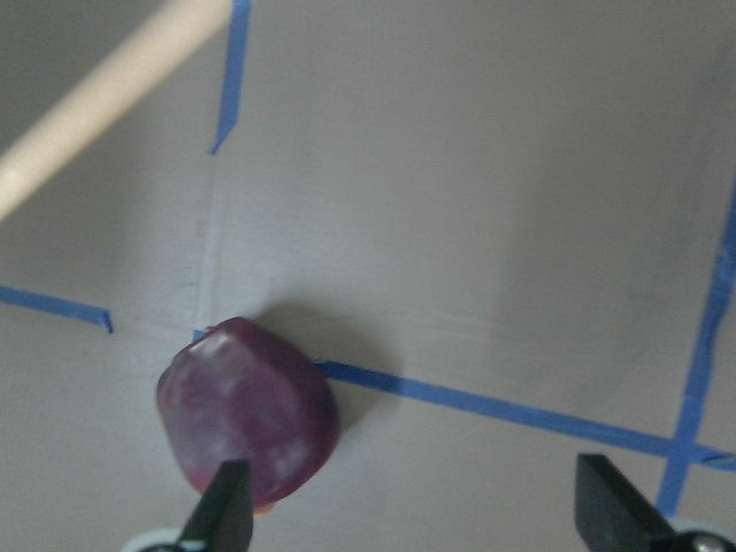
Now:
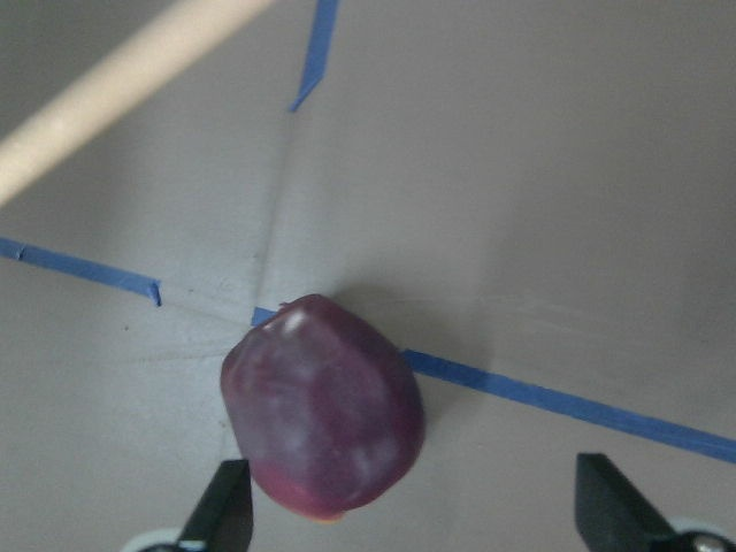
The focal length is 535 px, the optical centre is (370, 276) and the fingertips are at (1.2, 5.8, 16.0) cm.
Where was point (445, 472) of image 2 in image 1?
[372, 465]
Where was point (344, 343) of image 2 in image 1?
[258, 359]
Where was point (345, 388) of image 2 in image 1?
[259, 398]
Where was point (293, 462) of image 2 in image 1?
[216, 464]
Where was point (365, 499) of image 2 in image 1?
[284, 493]
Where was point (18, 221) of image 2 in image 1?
out of view
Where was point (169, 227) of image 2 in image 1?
[114, 262]
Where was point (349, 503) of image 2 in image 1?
[271, 496]
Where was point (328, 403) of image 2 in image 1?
[244, 412]
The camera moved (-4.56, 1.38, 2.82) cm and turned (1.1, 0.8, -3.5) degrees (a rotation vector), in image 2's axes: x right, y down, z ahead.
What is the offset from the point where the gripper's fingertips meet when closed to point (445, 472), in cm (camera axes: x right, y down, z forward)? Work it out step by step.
In image 1: (372, 465)
Lens distortion: small
With the camera's turn undone = (372, 465) rotated by (-1.1, -0.8, 3.5) degrees = (353, 476)
Parallax in x = 353 − 445 = -92 px
Pixels from centre = 353 − 370 = -17 px
Depth = (focal length × move right − pixels from centre × move ahead) ÷ parallax = (535 × (-4.56) − (-17) × 2.82) ÷ (-92) = (-2439.6 − (-47.94)) ÷ (-92) = -2391.66 ÷ (-92) = 26.0 cm
Right of the camera = (x − centre x) × depth ÷ focal length = (445 − 370) × 26.0 ÷ 535 = 3.6 cm
Down from the camera = (y − centre y) × depth ÷ focal length = (472 − 276) × 26.0 ÷ 535 = 9.5 cm
Offset = (right, down, depth) − fingertips = (3.6, 9.5, 26.0) − (1.2, 5.8, 16.0) = (2.4, 3.7, 10.0) cm
Is that point where the fingertips would close? no
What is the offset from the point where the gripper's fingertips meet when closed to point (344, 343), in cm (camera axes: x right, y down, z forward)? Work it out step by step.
In image 1: (258, 359)
Lens distortion: small
With the camera's turn undone = (258, 359) rotated by (-1.1, -0.8, 3.5) degrees = (245, 363)
Parallax in x = 245 − 344 = -99 px
Pixels from centre = 245 − 370 = -125 px
Depth = (focal length × move right − pixels from centre × move ahead) ÷ parallax = (535 × (-4.56) − (-125) × 2.82) ÷ (-99) = (-2439.6 − (-352.5)) ÷ (-99) = -2087.1 ÷ (-99) = 21.1 cm
Right of the camera = (x − centre x) × depth ÷ focal length = (344 − 370) × 21.1 ÷ 535 = -1.0 cm
Down from the camera = (y − centre y) × depth ÷ focal length = (343 − 276) × 21.1 ÷ 535 = 2.6 cm
Offset = (right, down, depth) − fingertips = (-1.0, 2.6, 21.1) − (1.2, 5.8, 16.0) = (-2.2, -3.2, 5.1) cm
Is that point where the fingertips would close? no
